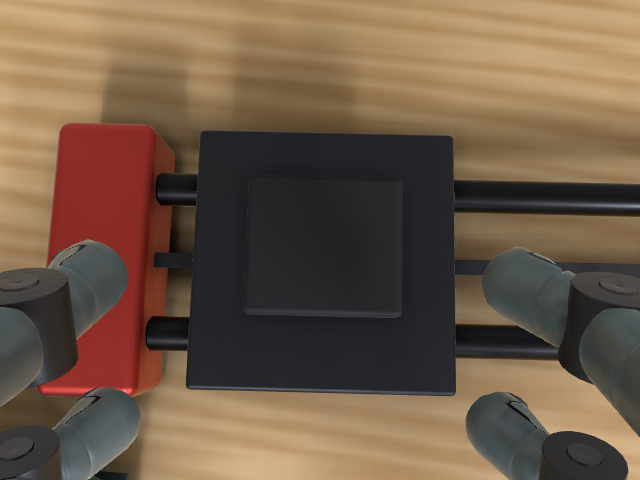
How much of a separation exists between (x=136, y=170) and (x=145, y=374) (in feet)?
0.267

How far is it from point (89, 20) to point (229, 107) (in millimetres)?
83

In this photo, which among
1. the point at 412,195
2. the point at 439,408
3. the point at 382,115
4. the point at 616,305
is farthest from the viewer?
the point at 382,115

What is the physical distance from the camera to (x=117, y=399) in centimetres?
13.4

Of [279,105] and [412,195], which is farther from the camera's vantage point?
[279,105]

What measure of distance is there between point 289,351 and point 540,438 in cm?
10.9

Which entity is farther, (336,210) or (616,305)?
(336,210)

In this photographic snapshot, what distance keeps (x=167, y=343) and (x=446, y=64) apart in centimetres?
18.2

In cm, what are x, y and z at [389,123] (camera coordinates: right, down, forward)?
(3.3, -5.5, 27.7)

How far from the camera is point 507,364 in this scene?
0.259 meters

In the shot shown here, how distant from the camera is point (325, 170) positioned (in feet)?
0.739

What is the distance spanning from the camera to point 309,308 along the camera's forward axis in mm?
181

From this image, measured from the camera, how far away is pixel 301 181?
0.614 feet

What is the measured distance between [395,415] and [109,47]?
8.66 inches

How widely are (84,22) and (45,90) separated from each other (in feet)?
0.127

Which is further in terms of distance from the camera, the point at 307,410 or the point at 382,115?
the point at 382,115

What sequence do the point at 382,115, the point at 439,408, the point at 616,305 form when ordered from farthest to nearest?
the point at 382,115 > the point at 439,408 > the point at 616,305

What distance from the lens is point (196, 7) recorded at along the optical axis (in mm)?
286

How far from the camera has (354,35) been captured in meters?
0.283

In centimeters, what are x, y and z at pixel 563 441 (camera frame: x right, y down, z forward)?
(5.1, 4.2, 12.1)

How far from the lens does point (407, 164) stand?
22.6cm

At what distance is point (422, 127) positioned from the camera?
0.276 metres

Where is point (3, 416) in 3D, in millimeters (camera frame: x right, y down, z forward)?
(-140, 78, 257)
